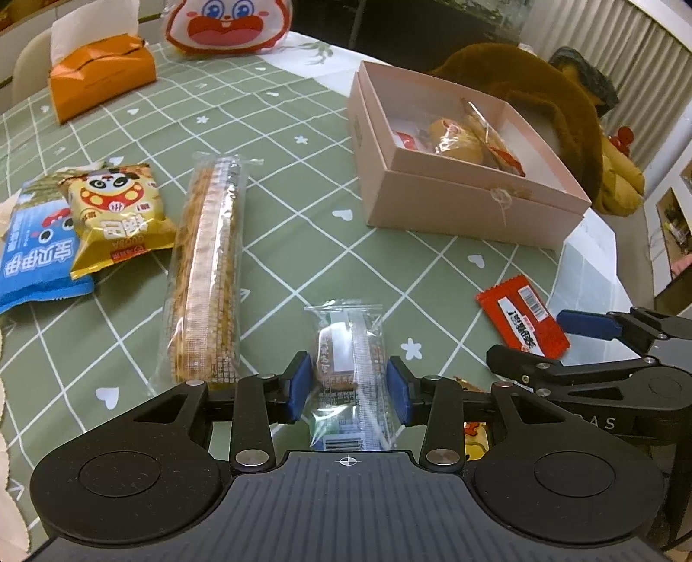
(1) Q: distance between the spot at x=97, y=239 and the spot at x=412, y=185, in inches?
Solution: approx. 8.0 inches
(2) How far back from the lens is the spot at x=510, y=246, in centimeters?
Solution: approx. 26.3 centimeters
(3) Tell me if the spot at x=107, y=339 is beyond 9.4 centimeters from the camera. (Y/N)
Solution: Y
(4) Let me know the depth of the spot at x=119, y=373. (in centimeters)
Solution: approx. 14.2 centimeters
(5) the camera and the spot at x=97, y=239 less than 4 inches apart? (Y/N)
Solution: N
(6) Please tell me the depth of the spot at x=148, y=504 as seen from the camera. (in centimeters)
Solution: approx. 4.1 centimeters
